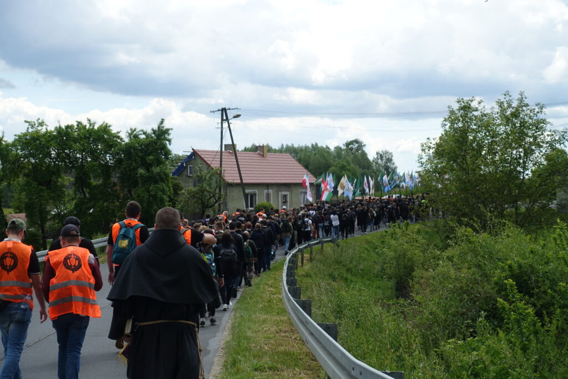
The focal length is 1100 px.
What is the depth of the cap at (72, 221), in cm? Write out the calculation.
Edge pixels: (63, 222), (80, 224)
True span ≈ 18.2 cm
Span in the image = √((80 − 63)² + (224 − 222)²) = 17 px
Depth = focal length × true span / span in the image = 1100 × 18.2 / 17 = 1177.6 cm
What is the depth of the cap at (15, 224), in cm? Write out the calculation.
Edge pixels: (7, 223), (25, 224)
True span ≈ 17.3 cm
Span in the image = √((25 − 7)² + (224 − 223)²) = 18 px
Depth = focal length × true span / span in the image = 1100 × 17.3 / 18 = 1057.2 cm
